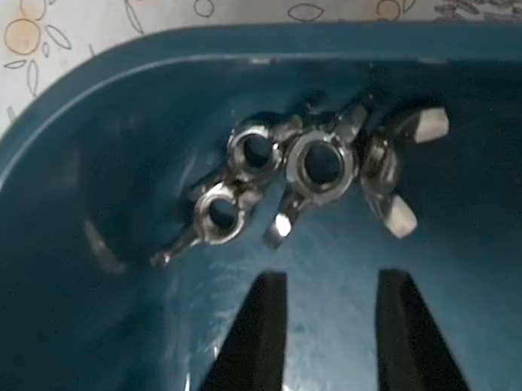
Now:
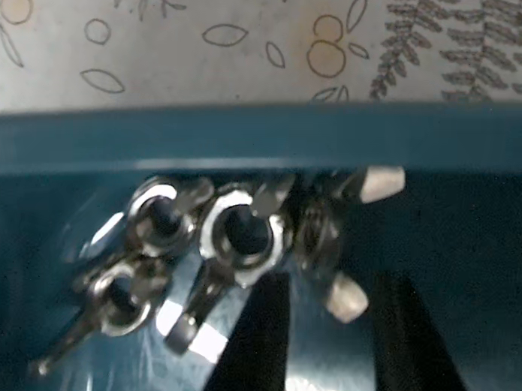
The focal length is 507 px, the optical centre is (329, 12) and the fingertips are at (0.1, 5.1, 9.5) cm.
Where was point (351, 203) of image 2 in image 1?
[407, 141]
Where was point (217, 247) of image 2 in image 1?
[299, 174]
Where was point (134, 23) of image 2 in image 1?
[233, 1]
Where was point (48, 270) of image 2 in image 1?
[159, 196]
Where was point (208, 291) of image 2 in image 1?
[293, 206]
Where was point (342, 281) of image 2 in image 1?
[398, 203]
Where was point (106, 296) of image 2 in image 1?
[207, 213]
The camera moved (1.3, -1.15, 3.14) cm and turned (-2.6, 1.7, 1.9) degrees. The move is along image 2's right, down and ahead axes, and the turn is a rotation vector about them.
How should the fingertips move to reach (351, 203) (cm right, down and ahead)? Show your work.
Match in image 1: (407, 141)
Lens distortion: small
Corrected for the turn = (407, 141) rotated by (2.6, -1.7, -1.9) degrees = (395, 114)
Shift in y = 114 - 203 = -89 px
Pixels from centre = 114 - 12 = 102 px
Depth = (focal length * move down - pixels from centre * move ahead) / shift = (507 * (-1.15) - 102 * 3.14) / (-89) = (-583.05 - 320.28) / (-89) = -903.33 / (-89) = 10.1 cm
Right of the camera ~ 0.4 cm
Down from the camera ~ 3.6 cm
From the fingertips = (right, down, depth) - fingertips = (0.4, 3.6, 10.1) - (0.1, 5.1, 9.5) = (0.3, -1.5, 0.6) cm
Between the fingers? maybe
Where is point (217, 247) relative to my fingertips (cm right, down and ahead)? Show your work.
Match in image 1: (299, 174)
Lens distortion: small
Corrected for the turn = (299, 174) rotated by (2.6, -1.7, -1.9) degrees = (289, 150)
Shift in y = 150 - 247 = -97 px
Pixels from centre = 150 - 12 = 138 px
Depth = (focal length * move down - pixels from centre * move ahead) / shift = (507 * (-1.15) - 138 * 3.14) / (-97) = (-583.05 - 433.32) / (-97) = -1016.37 / (-97) = 10.5 cm
Right of the camera ~ -2.3 cm
Down from the camera ~ 4.6 cm
From the fingertips = (right, down, depth) - fingertips = (-2.3, 4.6, 10.5) - (0.1, 5.1, 9.5) = (-2.4, -0.5, 1.0) cm
Between the fingers? maybe
